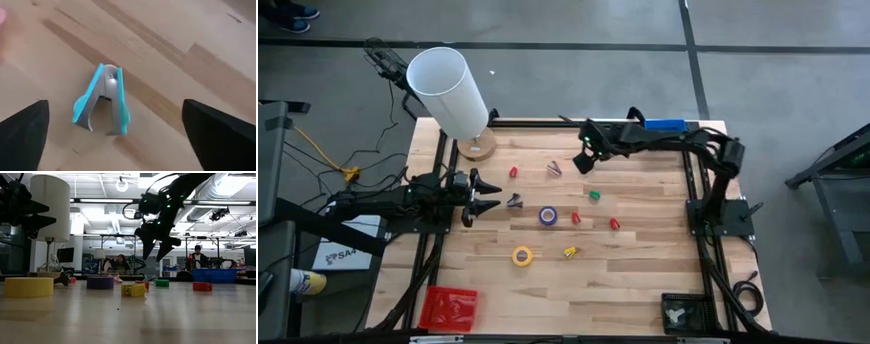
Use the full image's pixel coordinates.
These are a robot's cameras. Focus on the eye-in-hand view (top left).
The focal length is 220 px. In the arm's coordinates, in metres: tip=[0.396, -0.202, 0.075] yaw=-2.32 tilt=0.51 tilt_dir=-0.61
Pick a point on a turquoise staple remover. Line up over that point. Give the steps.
Turquoise staple remover: at (111, 87)
Where the gripper would land: (117, 105)
Offset right in the picture ≈ -0.004 m
Offset up in the picture ≈ 0.015 m
Picture right, in the arm's axes = (cos(yaw), sin(yaw)) = (cos(-2.32), sin(-2.32)) = (-0.681, -0.732)
Picture up, in the arm's axes = (-sin(yaw), cos(yaw)) = (0.732, -0.681)
Move = offset right × picture right + offset up × picture up = -0.004 × (-0.681, -0.732) + 0.015 × (0.732, -0.681) = (0.014, -0.007) m
Target = tip + move = (0.396, -0.202) + (0.014, -0.007) = (0.410, -0.209) m
Distance to move = √(0.014² + (-0.007)²) = 0.016 m
Lined up already (within 0.02 m)? 0.016 < 0.02, so yes
